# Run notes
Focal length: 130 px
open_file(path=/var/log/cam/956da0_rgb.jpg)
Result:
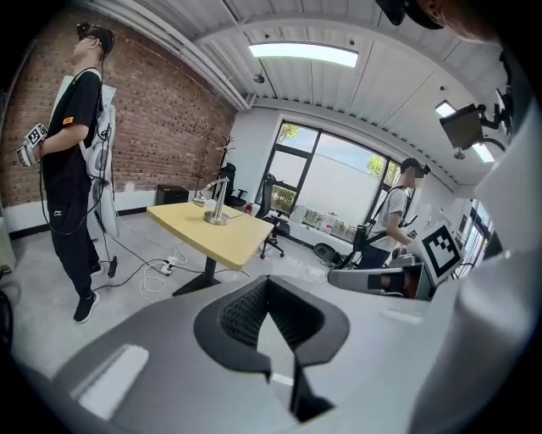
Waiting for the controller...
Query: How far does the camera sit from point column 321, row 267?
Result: 2.08m
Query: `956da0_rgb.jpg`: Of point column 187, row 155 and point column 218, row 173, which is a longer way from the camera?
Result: point column 218, row 173
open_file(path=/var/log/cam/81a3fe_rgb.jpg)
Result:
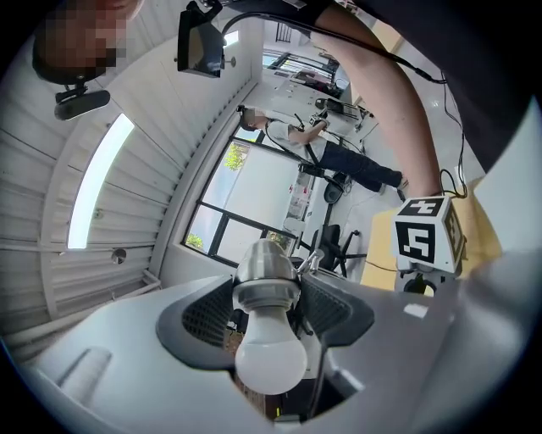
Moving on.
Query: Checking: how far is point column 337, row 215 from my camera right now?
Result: 2.11m
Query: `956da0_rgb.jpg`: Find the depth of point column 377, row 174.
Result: 2.31m
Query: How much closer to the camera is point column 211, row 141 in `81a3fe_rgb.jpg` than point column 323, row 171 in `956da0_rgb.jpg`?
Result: 0.36m
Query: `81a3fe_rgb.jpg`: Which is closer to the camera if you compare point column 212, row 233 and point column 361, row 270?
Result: point column 361, row 270
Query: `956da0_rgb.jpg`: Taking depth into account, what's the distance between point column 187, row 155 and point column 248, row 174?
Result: 1.39m
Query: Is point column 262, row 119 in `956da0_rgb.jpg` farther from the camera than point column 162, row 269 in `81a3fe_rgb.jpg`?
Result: yep
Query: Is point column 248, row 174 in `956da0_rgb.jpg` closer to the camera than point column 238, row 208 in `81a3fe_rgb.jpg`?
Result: nope
